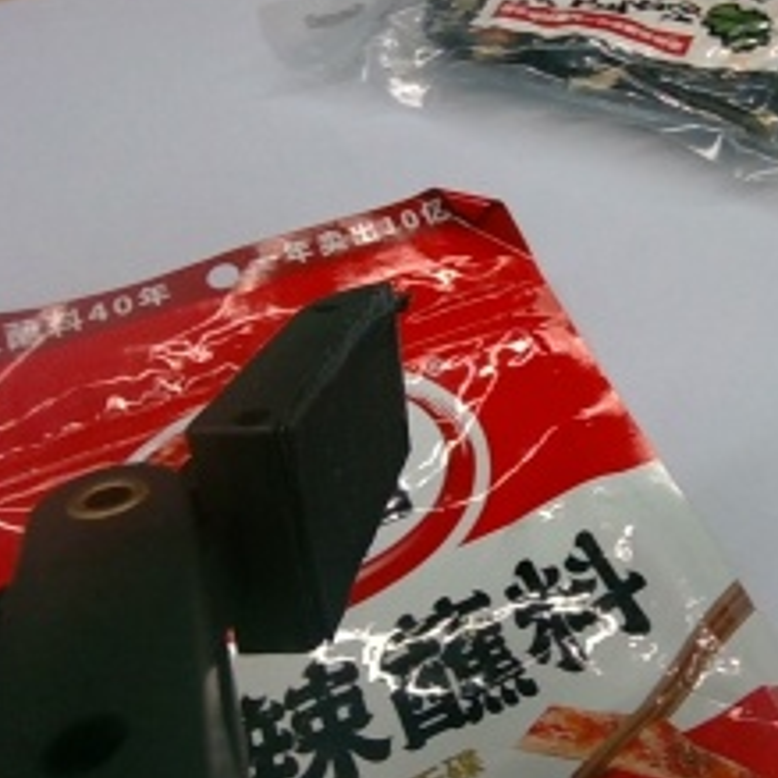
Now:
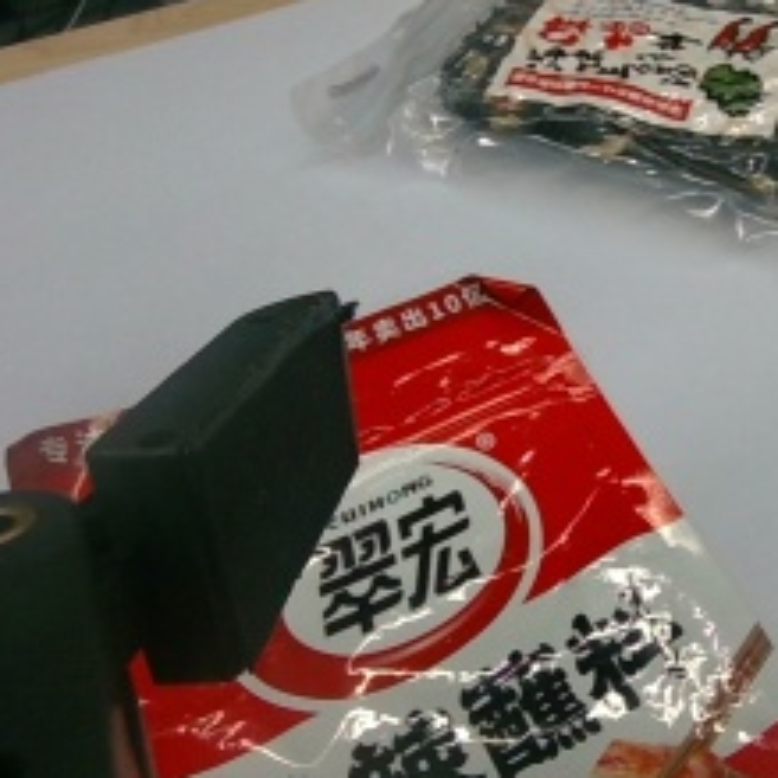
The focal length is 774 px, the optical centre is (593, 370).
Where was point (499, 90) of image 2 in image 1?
[485, 21]
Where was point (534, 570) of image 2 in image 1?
[477, 508]
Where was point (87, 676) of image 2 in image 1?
on the gripper
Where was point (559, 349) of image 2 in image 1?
[527, 274]
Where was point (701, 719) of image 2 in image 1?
[662, 683]
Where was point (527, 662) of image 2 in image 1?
[456, 611]
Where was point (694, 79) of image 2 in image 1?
[697, 16]
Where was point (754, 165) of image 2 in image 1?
[757, 98]
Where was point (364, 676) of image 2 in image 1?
hidden
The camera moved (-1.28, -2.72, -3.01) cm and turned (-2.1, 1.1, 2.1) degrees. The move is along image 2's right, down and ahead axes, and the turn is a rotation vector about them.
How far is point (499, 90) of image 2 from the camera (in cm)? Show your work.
In image 1: (485, 21)
Lens distortion: small
With the camera's turn undone = (485, 21) rotated by (2.1, -1.1, -2.1) degrees = (454, -10)
Disparity in y = -10 - 90 = -100 px
Pixels from centre = -10 - 370 = -380 px
Depth = (focal length × move down - pixels from centre × move ahead) / disparity = (774 × (-2.72) - (-380) × (-3.01)) / (-100) = (-2105.28 - 1143.8) / (-100) = -3249.08 / (-100) = 32.5 cm
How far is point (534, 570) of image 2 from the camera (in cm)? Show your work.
In image 1: (477, 508)
Lens distortion: small
With the camera's turn undone = (477, 508) rotated by (2.1, -1.1, -2.1) degrees = (467, 484)
Disparity in y = 484 - 570 = -86 px
Pixels from centre = 484 - 370 = 114 px
Depth = (focal length × move down - pixels from centre × move ahead) / disparity = (774 × (-2.72) - 114 × (-3.01)) / (-86) = (-2105.28 - (-343.14)) / (-86) = -1762.14 / (-86) = 20.5 cm
